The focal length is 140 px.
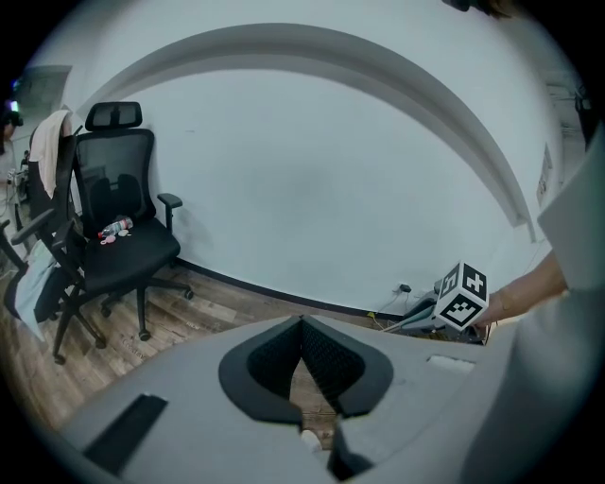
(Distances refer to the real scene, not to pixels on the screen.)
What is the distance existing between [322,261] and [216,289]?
2.586 feet

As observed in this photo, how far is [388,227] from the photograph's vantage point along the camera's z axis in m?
0.709

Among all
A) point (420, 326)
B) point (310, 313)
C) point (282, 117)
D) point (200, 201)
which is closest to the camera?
point (420, 326)

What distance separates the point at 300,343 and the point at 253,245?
2.576 feet

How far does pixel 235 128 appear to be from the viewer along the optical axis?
0.529m

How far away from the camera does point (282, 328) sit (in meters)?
0.087

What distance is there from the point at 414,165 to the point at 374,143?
0.776 ft

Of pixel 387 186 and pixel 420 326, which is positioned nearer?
pixel 420 326

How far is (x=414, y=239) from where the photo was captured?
2.390ft

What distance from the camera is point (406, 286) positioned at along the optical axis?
2.873ft

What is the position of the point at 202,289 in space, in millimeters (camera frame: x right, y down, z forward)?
(-712, 335, 884)

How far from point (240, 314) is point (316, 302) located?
1.761 feet

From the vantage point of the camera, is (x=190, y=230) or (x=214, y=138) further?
(x=190, y=230)

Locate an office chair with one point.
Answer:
[119, 217]

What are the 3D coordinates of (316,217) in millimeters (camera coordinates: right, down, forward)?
(73, -129, 718)

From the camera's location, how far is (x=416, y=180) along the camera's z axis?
0.575 metres

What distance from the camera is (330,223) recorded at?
2.388 feet

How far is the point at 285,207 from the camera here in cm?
70.3
